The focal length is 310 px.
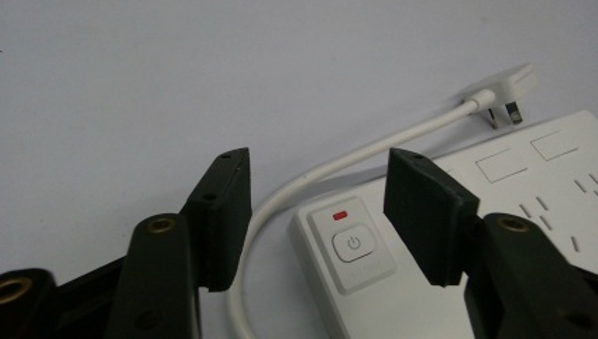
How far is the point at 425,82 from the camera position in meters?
0.230

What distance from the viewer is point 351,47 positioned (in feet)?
0.776

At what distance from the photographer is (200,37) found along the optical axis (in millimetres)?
218

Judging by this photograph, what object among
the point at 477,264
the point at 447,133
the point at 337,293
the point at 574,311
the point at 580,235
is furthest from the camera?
the point at 447,133

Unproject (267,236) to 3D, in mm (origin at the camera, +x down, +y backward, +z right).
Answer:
(35, -159, -17)

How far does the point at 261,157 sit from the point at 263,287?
0.236 feet

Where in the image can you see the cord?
(367, 151)

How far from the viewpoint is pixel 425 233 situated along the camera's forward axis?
85 mm

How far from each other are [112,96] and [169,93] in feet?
0.109

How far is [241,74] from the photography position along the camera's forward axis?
0.208 meters

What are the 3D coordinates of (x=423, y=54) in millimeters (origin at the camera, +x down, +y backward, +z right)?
(-92, -244, 100)

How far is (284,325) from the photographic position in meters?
0.141

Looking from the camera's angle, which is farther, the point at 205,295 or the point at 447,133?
the point at 447,133

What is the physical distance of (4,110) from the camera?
0.170 metres

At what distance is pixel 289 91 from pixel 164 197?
0.342 ft

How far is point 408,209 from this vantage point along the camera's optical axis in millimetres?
93

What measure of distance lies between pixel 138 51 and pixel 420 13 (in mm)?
233

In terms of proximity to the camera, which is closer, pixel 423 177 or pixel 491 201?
pixel 423 177
